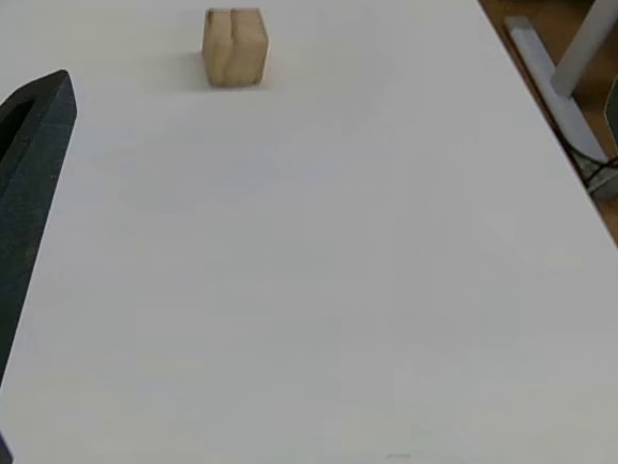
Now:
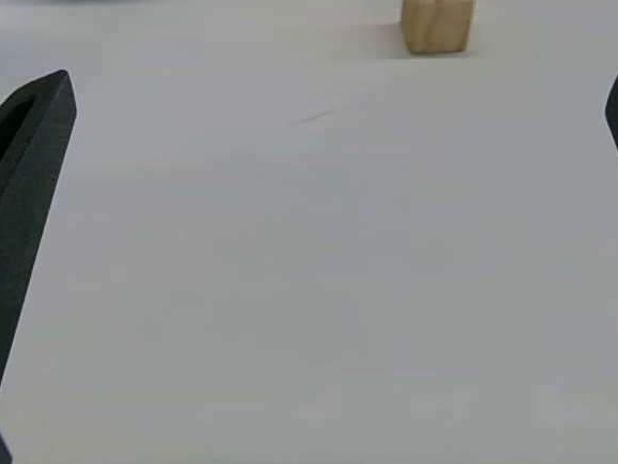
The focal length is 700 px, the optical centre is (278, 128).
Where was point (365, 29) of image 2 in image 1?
[169, 58]
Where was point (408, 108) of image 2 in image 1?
[207, 143]
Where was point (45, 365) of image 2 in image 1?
out of view
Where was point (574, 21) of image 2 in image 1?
[355, 53]
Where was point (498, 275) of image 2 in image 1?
[279, 306]
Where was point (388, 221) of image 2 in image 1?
[186, 259]
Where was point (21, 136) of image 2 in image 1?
on the gripper
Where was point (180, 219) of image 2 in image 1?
out of view
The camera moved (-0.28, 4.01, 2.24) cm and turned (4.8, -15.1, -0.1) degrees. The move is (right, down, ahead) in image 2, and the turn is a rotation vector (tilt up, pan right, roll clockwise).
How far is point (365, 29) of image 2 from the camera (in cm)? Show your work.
In image 1: (169, 58)
Lens distortion: small
Without the rotation = (169, 58) rotated by (-4.8, 15.1, 0.1) degrees = (355, 117)
Parallax in y = 117 − 29 = 88 px
Pixels from centre = 117 − 128 = -11 px
Depth = (focal length × move down − pixels from centre × move ahead) ÷ parallax = (700 × 4.01 − (-11) × 2.24) ÷ 88 = (2807 − (-24.64)) ÷ 88 = 2831.64 ÷ 88 = 32.2 cm
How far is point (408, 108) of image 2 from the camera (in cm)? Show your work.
In image 1: (207, 143)
Lens distortion: small
Without the rotation = (207, 143) rotated by (-4.8, 15.1, 0.1) degrees = (393, 203)
Parallax in y = 203 − 108 = 95 px
Pixels from centre = 203 − 128 = 75 px
Depth = (focal length × move down − pixels from centre × move ahead) ÷ parallax = (700 × 4.01 − 75 × 2.24) ÷ 95 = (2807 − 168) ÷ 95 = 2639 ÷ 95 = 27.8 cm
